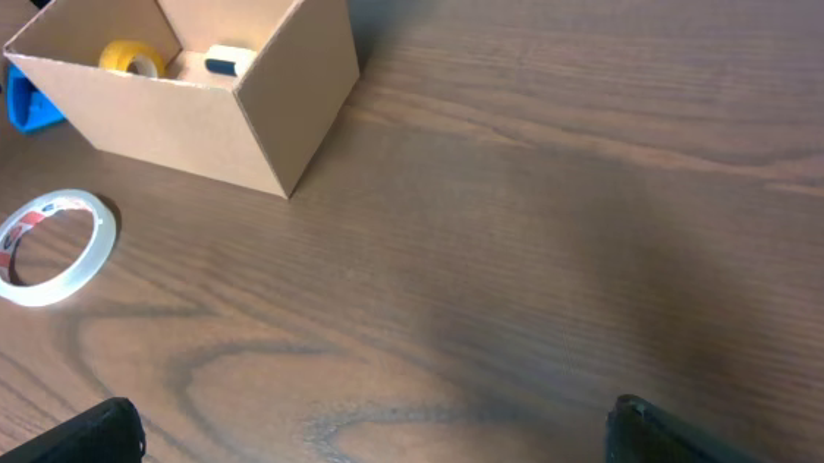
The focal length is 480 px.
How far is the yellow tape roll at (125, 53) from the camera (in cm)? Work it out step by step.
True size ≈ 4.7 cm
Edge pixels: (102, 52), (163, 62)
Apparent size = √((163 − 102)² + (62 − 52)²) = 62 px
Depth = focal length × true size ÷ apparent size = 480 × 4.7 ÷ 62 = 36.4 cm
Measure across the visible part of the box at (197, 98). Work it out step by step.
True size ≈ 21.5 cm
Edge pixels: (49, 98), (345, 98)
Apparent size = 345 − 49 = 296 px
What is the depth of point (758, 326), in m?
0.250
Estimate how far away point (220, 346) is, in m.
0.292
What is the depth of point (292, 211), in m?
0.336
